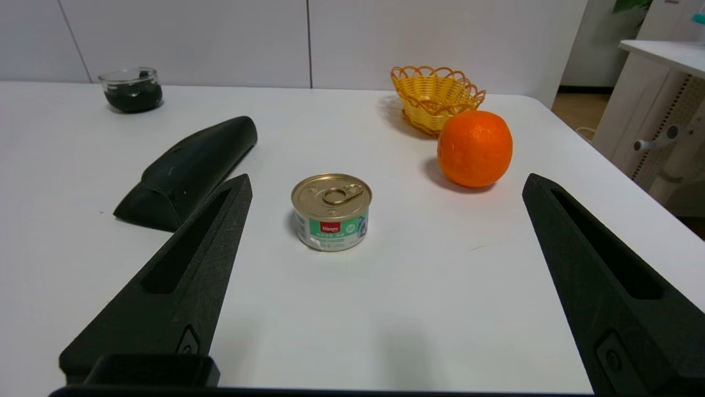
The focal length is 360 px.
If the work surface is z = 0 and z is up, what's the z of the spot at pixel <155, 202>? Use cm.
3 cm
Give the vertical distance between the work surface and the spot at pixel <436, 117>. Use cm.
4 cm
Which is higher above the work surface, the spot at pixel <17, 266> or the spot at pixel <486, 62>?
the spot at pixel <486, 62>
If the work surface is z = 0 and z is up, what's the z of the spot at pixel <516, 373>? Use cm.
0 cm
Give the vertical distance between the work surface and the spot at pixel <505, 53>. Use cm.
7 cm
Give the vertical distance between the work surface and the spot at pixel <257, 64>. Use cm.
4 cm
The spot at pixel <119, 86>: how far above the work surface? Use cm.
4 cm
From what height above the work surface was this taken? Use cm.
20 cm
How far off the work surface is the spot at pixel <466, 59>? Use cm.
6 cm
